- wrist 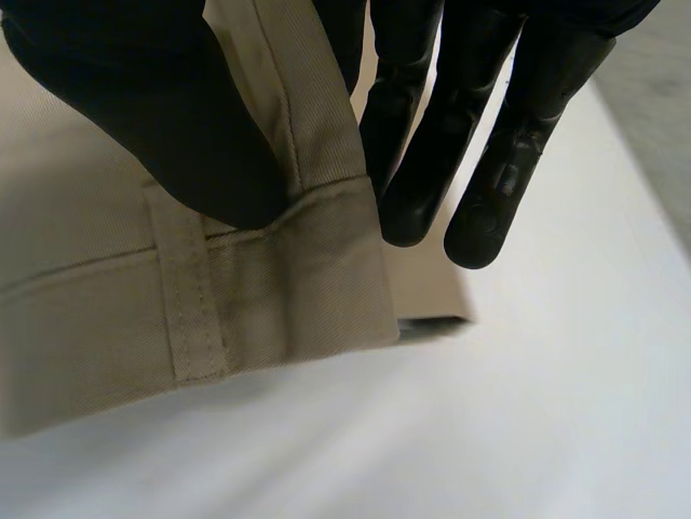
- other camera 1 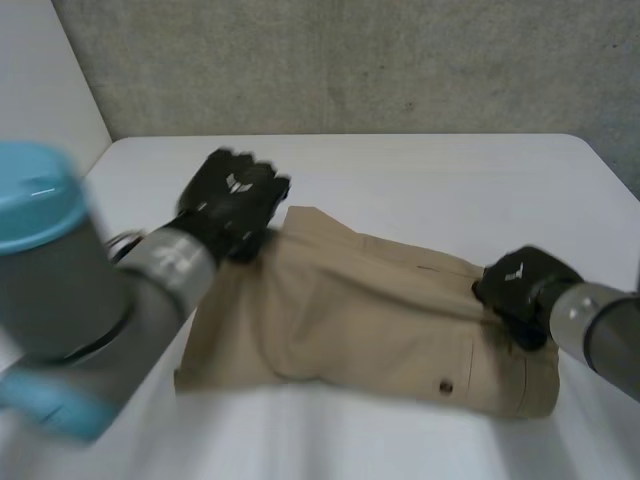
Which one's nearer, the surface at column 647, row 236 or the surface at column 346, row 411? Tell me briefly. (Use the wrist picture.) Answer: The surface at column 346, row 411, I think.
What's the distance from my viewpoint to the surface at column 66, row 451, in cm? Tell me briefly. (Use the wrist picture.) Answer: 30.0 cm or so.
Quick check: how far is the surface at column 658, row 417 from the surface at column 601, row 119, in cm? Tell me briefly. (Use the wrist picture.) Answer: Estimated: 40.6 cm.
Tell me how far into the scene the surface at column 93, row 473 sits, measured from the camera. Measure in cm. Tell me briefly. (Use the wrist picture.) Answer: Depth: 30.3 cm.
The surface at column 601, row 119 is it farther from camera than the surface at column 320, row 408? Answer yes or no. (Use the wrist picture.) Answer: yes
